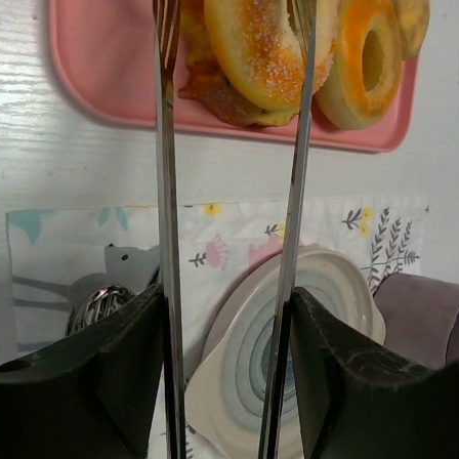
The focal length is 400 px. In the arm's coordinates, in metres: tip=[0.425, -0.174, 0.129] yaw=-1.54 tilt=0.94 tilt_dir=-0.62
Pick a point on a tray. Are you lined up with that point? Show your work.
Tray: pixel (95, 73)
Where the gripper would land if it went straight down: (114, 251)
Offset right in the picture ~ -0.006 m
Offset up in the picture ~ 0.096 m
Picture right, in the arm's axes = (cos(yaw), sin(yaw)) = (cos(-1.54), sin(-1.54)) = (0.031, -1.000)
Picture up, in the arm's axes = (-sin(yaw), cos(yaw)) = (1.000, 0.031)
Move = offset right * picture right + offset up * picture up = -0.006 * (0.031, -1.000) + 0.096 * (1.000, 0.031) = (0.096, 0.009) m
Goal = tip + move = (0.425, -0.174) + (0.096, 0.009) = (0.521, -0.165) m
Distance to move = sqrt(0.096**2 + 0.009**2) = 0.096 m
Lined up (within 0.02 m)? 0.096 >= 0.02, so no
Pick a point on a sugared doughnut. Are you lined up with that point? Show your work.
Sugared doughnut: pixel (255, 51)
Where the gripper would land if it went straight down: (114, 251)
Offset right in the picture ~ 0.055 m
Offset up in the picture ~ 0.104 m
Picture right, in the arm's axes = (cos(yaw), sin(yaw)) = (cos(-1.54), sin(-1.54)) = (0.031, -1.000)
Picture up, in the arm's axes = (-sin(yaw), cos(yaw)) = (1.000, 0.031)
Move = offset right * picture right + offset up * picture up = 0.055 * (0.031, -1.000) + 0.104 * (1.000, 0.031) = (0.106, -0.052) m
Goal = tip + move = (0.425, -0.174) + (0.106, -0.052) = (0.531, -0.226) m
Distance to move = sqrt(0.106**2 + (-0.052)**2) = 0.118 m
Lined up (within 0.02 m)? 0.118 >= 0.02, so no
